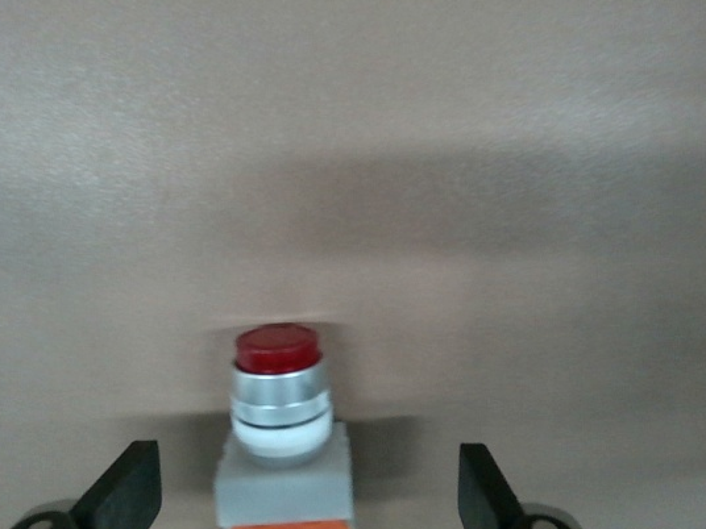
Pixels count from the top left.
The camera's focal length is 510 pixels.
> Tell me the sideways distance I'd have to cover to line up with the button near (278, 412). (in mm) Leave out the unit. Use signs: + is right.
-6
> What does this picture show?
A red push button with a silver collar sits on a light grey box against a plain greyish surface, with two black gripper fingers at the bottom edge.
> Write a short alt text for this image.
A red button on a grey box between two black gripper fingers.
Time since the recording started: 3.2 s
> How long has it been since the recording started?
3.2 s
